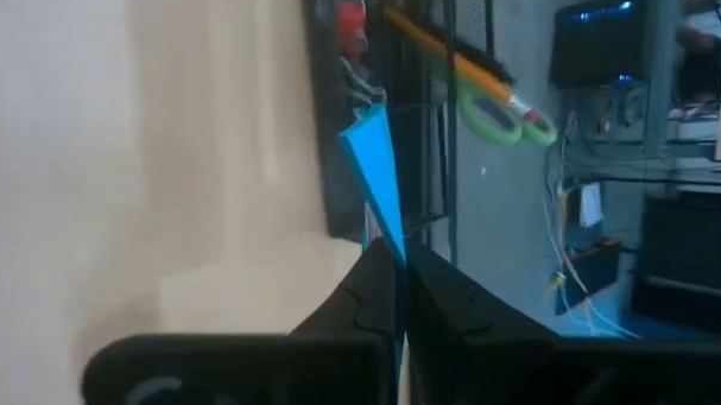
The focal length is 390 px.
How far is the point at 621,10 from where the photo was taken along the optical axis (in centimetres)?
221.5

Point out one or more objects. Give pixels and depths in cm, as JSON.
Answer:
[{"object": "green-handled scissors", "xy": [498, 113], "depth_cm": 27.6}]

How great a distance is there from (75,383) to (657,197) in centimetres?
381.2

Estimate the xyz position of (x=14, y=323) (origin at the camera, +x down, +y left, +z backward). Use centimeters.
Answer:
(6.5, 18.4, -20.1)

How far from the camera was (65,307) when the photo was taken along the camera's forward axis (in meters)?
0.21

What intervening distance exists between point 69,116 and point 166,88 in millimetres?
56

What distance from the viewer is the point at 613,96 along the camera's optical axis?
2.58 metres

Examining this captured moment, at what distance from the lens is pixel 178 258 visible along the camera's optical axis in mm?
255

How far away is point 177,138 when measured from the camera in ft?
0.81

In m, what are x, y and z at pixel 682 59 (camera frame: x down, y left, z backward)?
(-0.819, -1.849, -2.242)

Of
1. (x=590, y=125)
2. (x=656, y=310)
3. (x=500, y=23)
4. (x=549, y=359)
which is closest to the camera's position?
(x=549, y=359)

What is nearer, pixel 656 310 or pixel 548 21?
pixel 548 21

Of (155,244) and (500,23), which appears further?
(500,23)

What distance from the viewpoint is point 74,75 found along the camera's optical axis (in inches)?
8.16

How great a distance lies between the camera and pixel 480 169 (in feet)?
6.70

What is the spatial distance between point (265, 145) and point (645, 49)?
103.71 inches

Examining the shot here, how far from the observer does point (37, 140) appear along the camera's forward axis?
7.85 inches

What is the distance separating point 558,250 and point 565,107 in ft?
3.27
